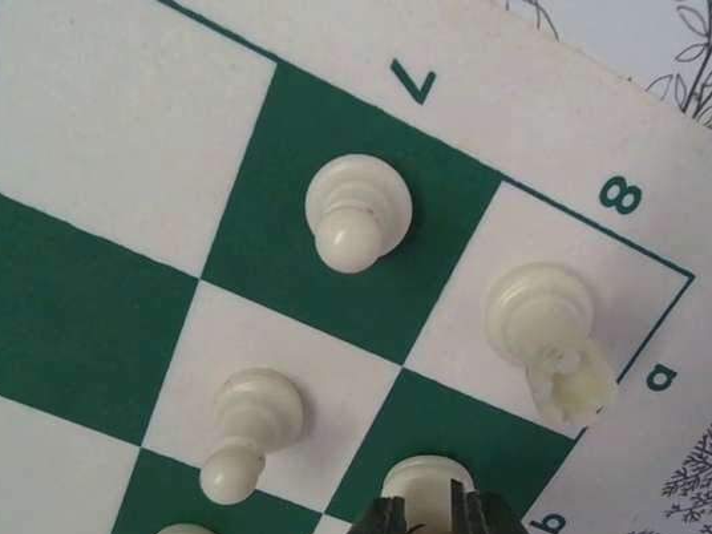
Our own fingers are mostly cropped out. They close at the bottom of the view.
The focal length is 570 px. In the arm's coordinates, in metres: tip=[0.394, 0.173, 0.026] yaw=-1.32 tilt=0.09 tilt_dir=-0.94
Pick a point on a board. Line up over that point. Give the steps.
Board: at (104, 138)
Spot straight below the gripper: (440, 526)
Gap right in the image ≈ -0.047 m
Gap up in the image ≈ 0.062 m
Image right, in the arm's axes = (cos(yaw), sin(yaw)) = (cos(-1.32), sin(-1.32)) = (0.248, -0.969)
Image up, in the arm's axes = (-sin(yaw), cos(yaw)) = (0.969, 0.248)
Move = gap right × image right + gap up × image up = -0.047 × (0.248, -0.969) + 0.062 × (0.969, 0.248) = (0.048, 0.061) m
Target = tip + move = (0.394, 0.173) + (0.048, 0.061) = (0.442, 0.234) m
Length of the move = √(0.048² + 0.061²) = 0.078 m
Already lined up (within 0.02 m)? 0.078 ≥ 0.02, so no
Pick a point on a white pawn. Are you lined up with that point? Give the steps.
White pawn: at (259, 415)
Spot straight below the gripper: (440, 526)
Gap right in the image ≈ -0.029 m
Gap up in the image ≈ 0.018 m
Image right, in the arm's axes = (cos(yaw), sin(yaw)) = (cos(-1.32), sin(-1.32)) = (0.248, -0.969)
Image up, in the arm's axes = (-sin(yaw), cos(yaw)) = (0.969, 0.248)
Move = gap right × image right + gap up × image up = -0.029 × (0.248, -0.969) + 0.018 × (0.969, 0.248) = (0.010, 0.033) m
Target = tip + move = (0.394, 0.173) + (0.010, 0.033) = (0.404, 0.206) m
Length of the move = √(0.010² + 0.033²) = 0.034 m
Lined up (within 0.02 m)? 0.034 ≥ 0.02, so no
